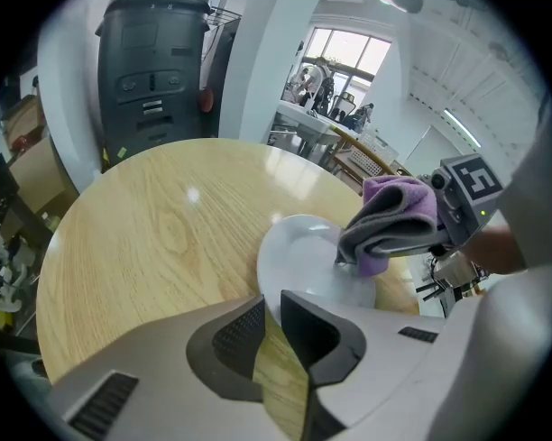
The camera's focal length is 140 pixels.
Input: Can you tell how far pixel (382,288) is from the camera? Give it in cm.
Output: Its depth is about 15.8 cm.
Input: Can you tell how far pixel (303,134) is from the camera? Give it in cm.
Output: Its depth is about 64.7 cm.
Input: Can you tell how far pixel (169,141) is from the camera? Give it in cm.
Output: Its depth is about 59.3 cm.
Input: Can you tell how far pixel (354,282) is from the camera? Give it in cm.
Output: Its depth is about 14.4 cm.
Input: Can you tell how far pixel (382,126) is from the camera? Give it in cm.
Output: Its depth is about 244.4 cm.
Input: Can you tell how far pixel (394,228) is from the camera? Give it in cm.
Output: Its depth is about 9.4 cm.
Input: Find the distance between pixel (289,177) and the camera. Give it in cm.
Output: Approximately 26.0 cm.
